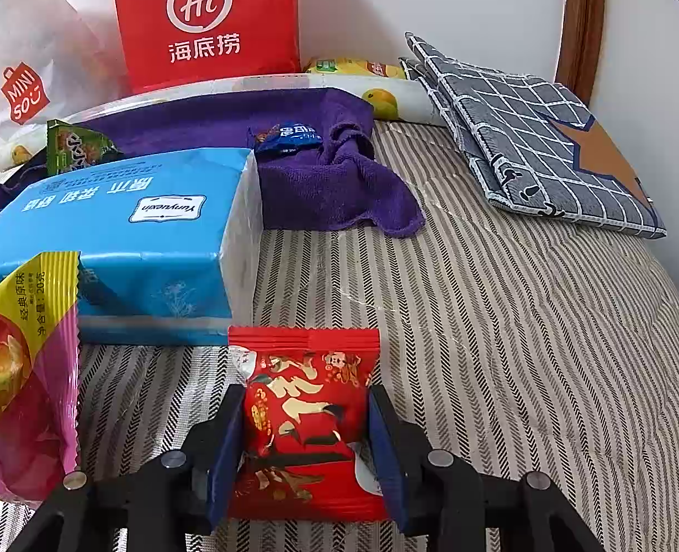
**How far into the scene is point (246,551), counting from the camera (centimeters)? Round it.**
8 cm

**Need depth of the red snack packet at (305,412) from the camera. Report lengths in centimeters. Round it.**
9 cm

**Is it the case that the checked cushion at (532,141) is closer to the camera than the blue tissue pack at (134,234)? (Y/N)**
N

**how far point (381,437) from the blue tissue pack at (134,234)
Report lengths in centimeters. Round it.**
10 cm

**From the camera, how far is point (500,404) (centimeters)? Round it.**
13 cm

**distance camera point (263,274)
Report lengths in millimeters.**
172 mm

